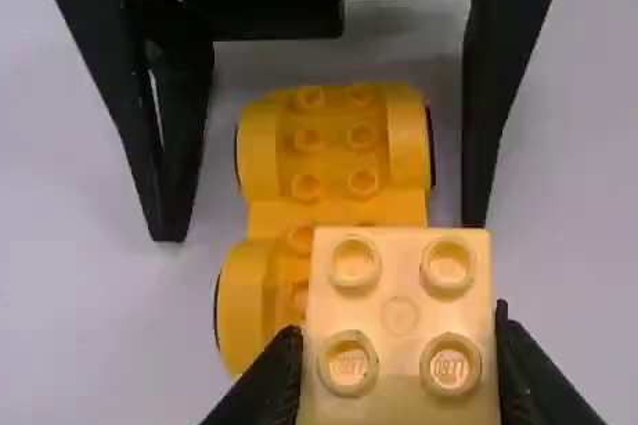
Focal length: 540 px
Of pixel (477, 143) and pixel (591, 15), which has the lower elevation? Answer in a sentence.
Of pixel (477, 143) and pixel (591, 15), pixel (591, 15) is lower.

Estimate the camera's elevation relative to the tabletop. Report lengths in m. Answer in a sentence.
The lens's height over the tabletop is 0.160 m.

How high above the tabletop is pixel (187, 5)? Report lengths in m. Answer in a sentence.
Measured up from the tabletop, pixel (187, 5) is at 0.041 m.

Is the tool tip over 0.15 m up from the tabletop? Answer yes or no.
No

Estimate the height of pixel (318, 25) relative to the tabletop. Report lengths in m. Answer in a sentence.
Relative to the tabletop, the height of pixel (318, 25) is 0.026 m.

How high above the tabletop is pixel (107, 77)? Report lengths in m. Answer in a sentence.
Measured up from the tabletop, pixel (107, 77) is at 0.050 m.

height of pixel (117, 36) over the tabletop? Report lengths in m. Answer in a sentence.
Pixel (117, 36) is 0.059 m above the tabletop.

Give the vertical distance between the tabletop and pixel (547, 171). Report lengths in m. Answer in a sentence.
Pixel (547, 171) is 0.000 m above the tabletop.

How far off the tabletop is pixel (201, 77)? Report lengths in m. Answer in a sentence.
Pixel (201, 77) is 0.017 m above the tabletop.

